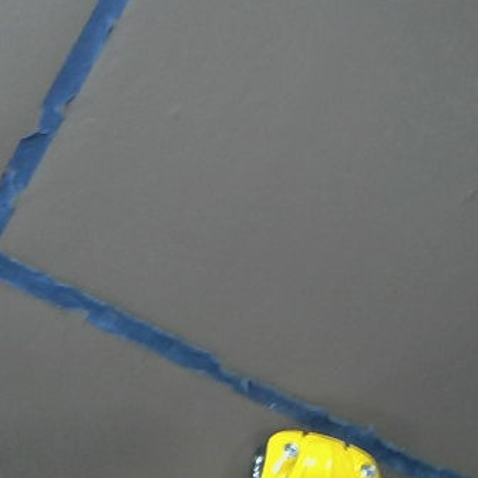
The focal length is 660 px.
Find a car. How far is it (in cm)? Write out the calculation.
Location: (300, 465)
Endpoints: (252, 465), (376, 465)
Apparent size = 376 - 252 = 124 px
True size ≈ 4.7 cm
Distance from the camera = focal length · true size / apparent size = 660 · 4.7 / 124 = 25.0 cm
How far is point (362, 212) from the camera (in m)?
0.27
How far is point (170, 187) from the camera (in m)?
0.26
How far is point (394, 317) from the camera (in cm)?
26.8
